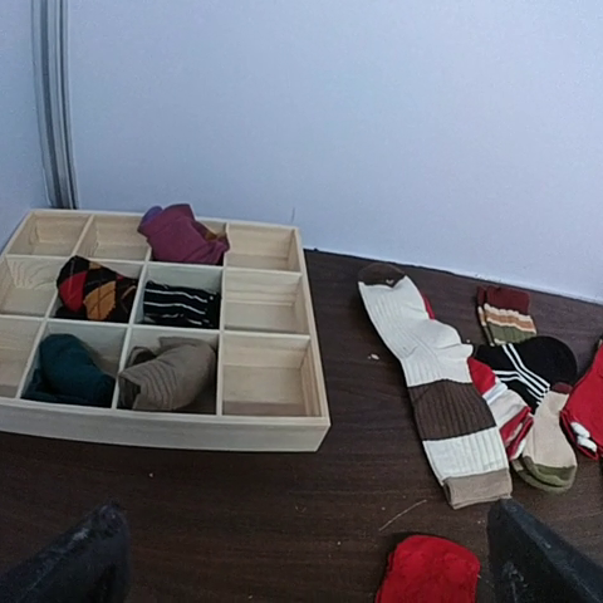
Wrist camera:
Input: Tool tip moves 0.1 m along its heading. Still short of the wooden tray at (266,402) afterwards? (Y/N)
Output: Y
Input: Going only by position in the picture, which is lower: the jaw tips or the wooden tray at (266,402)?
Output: the jaw tips
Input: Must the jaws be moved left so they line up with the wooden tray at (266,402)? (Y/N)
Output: Y
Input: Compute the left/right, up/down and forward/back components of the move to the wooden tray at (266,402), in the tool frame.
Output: 0.041 m to the left; 0.148 m down; 0.248 m forward
